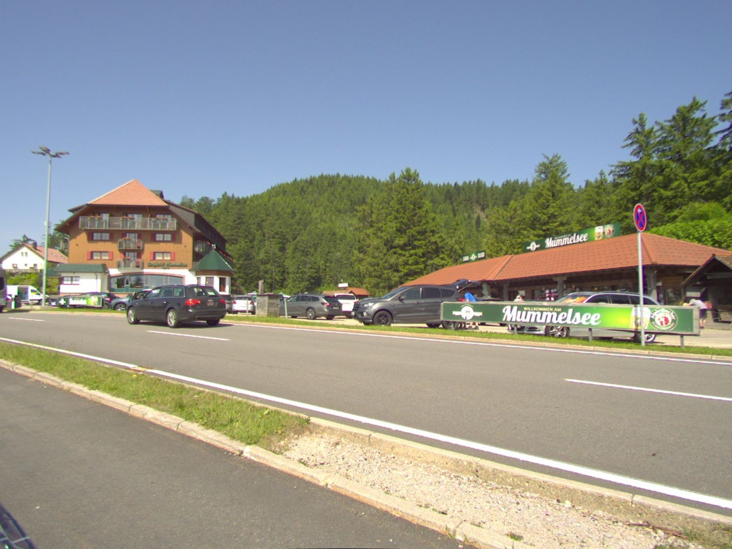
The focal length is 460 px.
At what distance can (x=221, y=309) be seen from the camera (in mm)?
14415

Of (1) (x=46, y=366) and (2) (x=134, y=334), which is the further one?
(2) (x=134, y=334)

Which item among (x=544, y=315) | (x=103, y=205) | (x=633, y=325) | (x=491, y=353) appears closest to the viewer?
(x=491, y=353)

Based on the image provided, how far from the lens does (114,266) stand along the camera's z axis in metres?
68.1

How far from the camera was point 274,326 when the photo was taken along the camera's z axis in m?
15.7

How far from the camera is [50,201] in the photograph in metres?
30.4

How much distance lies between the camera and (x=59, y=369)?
23.0 ft

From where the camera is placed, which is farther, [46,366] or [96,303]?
[96,303]

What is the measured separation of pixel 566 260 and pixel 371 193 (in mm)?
40456

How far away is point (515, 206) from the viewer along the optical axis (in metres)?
71.8

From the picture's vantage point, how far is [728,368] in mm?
7803

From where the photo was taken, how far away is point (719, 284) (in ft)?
83.2

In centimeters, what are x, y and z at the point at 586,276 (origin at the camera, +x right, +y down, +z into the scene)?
(1528, 11, 3243)

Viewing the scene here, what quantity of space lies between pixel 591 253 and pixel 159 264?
196 feet

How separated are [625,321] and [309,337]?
25.0 feet

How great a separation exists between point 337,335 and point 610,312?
22.3ft

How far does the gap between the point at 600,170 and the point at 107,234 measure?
3127 inches

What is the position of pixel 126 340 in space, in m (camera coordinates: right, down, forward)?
(-6.24, 1.66, 11.63)

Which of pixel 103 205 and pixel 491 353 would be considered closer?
pixel 491 353

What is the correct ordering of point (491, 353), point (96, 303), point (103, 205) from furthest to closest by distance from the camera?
1. point (103, 205)
2. point (96, 303)
3. point (491, 353)

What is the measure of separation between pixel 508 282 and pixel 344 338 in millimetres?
29649

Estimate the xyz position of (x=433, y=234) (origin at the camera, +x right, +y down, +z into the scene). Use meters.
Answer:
(10.42, -6.00, 70.90)

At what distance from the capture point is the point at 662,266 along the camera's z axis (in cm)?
2621
